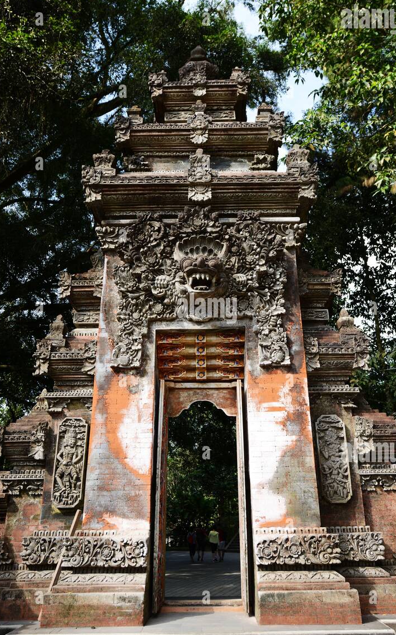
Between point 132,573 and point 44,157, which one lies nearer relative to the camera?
point 132,573

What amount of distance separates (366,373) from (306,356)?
6.98 meters

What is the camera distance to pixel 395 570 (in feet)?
27.4

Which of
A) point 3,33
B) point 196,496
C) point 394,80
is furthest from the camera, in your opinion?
point 196,496

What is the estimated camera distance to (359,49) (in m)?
12.6

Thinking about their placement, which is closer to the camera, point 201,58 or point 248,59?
point 201,58

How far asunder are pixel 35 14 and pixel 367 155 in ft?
33.3

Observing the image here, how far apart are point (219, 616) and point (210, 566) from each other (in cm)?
1206

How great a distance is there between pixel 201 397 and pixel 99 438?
2095 millimetres

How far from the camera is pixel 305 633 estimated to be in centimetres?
654

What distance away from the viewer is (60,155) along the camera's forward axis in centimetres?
1839

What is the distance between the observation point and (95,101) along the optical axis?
63.3ft

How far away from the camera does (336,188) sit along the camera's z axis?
64.4 ft

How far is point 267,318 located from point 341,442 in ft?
8.00

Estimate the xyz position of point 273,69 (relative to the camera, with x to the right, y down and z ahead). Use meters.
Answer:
(2.83, -9.28, 20.44)

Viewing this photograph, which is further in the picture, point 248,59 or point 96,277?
point 248,59

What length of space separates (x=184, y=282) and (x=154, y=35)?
13.5 m

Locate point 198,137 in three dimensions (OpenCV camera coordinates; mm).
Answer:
(19, -3633, 10999)

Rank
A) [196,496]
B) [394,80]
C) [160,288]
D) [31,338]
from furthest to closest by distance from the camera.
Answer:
[196,496]
[31,338]
[394,80]
[160,288]

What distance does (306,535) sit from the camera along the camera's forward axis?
301 inches

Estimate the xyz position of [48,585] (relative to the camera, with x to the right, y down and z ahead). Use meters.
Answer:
(-2.31, 4.15, 8.24)

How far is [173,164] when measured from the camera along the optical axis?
11.3 metres

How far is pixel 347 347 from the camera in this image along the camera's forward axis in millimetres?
9408
